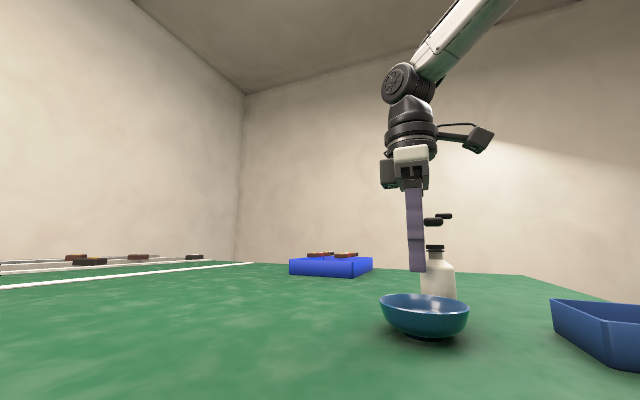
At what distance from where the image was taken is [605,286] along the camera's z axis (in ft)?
5.37

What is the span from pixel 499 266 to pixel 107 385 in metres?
2.34

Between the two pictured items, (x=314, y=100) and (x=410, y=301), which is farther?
(x=314, y=100)

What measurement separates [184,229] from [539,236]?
299.4 centimetres

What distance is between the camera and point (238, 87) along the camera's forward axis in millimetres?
3110

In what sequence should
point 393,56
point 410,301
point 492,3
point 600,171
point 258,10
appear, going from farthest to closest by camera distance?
1. point 393,56
2. point 258,10
3. point 600,171
4. point 410,301
5. point 492,3

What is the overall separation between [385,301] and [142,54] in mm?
2744

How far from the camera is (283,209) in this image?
107.87 inches

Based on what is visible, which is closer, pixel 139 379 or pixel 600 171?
pixel 139 379

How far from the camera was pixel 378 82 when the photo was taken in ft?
8.36

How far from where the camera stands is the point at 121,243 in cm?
183.8

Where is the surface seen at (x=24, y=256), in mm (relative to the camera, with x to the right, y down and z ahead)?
(-1695, 324, 1390)

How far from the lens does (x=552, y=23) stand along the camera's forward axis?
6.628 ft

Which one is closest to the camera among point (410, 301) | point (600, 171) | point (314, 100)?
point (410, 301)

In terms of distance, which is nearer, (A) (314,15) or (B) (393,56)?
(A) (314,15)

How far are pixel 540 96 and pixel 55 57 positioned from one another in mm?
3519

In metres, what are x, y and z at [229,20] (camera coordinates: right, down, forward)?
(-0.813, -1.613, 2.177)

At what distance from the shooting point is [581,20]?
1945 mm

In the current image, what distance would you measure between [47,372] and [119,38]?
8.582ft

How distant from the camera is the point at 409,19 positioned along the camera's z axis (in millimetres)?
2148

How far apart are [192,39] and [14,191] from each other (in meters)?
1.90

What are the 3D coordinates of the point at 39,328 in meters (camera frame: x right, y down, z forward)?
(-0.323, 0.148, 0.279)

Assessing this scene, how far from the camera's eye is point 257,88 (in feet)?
10.26
